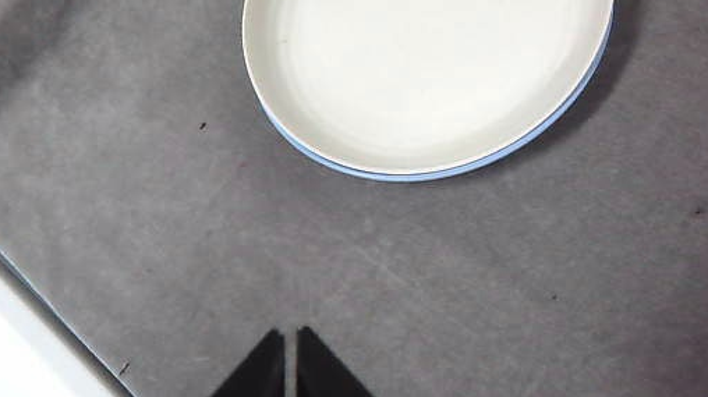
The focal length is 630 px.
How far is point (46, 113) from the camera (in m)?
0.459
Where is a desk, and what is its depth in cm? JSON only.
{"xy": [109, 119], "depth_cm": 43.8}
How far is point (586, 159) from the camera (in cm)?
32.0
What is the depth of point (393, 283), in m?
0.335
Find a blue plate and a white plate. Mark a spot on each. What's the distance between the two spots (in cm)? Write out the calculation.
Blue plate: pixel (442, 167), depth ≈ 32.2 cm
White plate: pixel (431, 13), depth ≈ 36.9 cm
Difference across the image ≈ 9.3 cm
Depth difference = 36.9 - 32.2 = 4.7 cm
Total distance = sqrt(difference across the image^2 + depth difference^2) = sqrt(9.3^2 + 4.7^2) = 10.4 cm
